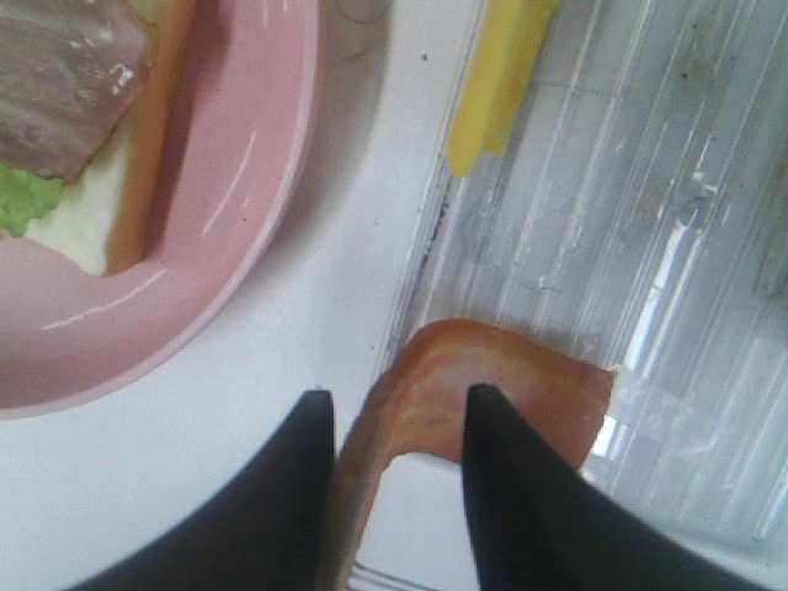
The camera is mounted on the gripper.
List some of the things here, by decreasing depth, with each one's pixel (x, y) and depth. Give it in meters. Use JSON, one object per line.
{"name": "ham slice", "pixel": [418, 404], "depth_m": 0.172}
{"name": "clear plastic container", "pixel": [632, 221], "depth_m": 0.166}
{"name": "pink plate", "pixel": [238, 137], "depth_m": 0.163}
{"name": "bread slice", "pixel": [100, 221], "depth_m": 0.157}
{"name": "green lettuce", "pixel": [25, 196], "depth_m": 0.155}
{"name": "ham slice", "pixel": [70, 69], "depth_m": 0.143}

